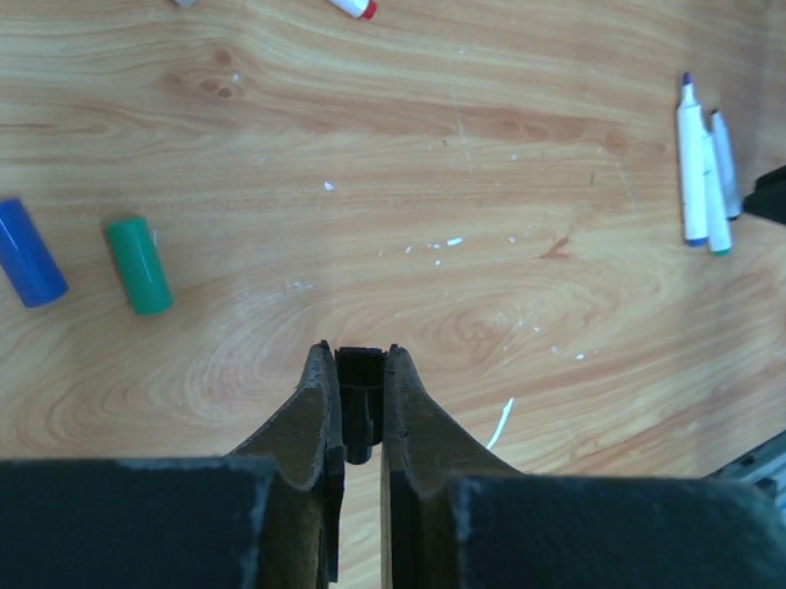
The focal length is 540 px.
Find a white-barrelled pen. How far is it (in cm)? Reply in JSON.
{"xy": [689, 111], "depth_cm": 32.7}
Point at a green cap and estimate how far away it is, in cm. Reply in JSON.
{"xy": [129, 235], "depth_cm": 16.6}
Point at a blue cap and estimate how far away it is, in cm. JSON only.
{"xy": [4, 223], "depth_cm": 14.6}
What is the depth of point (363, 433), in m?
0.118
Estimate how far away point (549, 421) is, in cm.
31.2
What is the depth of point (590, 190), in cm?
29.9
